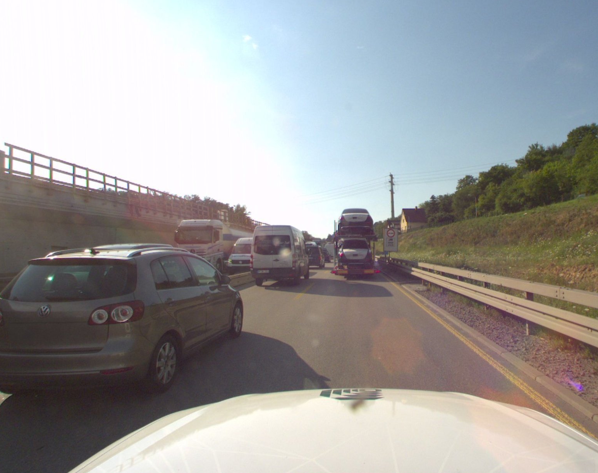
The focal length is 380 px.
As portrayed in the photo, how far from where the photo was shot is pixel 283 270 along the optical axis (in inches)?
608

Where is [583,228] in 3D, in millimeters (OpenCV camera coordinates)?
(24927, -671, 29926)

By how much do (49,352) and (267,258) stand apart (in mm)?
12218

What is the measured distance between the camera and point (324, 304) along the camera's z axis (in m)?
10.4

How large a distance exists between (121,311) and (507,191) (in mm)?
80247

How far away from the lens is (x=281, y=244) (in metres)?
15.5

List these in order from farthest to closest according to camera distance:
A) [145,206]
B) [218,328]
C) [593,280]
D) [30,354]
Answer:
[145,206] → [593,280] → [218,328] → [30,354]

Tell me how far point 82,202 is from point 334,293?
17.9m

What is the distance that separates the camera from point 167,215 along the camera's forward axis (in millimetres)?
33888

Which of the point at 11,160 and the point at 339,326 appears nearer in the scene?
the point at 339,326

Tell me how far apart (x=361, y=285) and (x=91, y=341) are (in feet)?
43.1

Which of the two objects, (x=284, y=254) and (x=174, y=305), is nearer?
(x=174, y=305)

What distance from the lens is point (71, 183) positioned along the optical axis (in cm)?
2294

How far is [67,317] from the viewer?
3.40 metres

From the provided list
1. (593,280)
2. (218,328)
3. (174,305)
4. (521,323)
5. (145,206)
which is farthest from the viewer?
(145,206)

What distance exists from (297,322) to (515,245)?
121 feet

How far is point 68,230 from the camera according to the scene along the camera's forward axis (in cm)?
2442

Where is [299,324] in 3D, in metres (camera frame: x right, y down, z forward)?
(0.06, 1.79, 7.73)

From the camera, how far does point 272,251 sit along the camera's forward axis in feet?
50.6

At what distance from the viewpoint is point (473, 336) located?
601cm

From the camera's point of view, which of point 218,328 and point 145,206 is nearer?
point 218,328

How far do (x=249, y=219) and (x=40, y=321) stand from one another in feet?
182

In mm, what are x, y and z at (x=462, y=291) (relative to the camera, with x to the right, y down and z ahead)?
(3958, 1312, 8554)
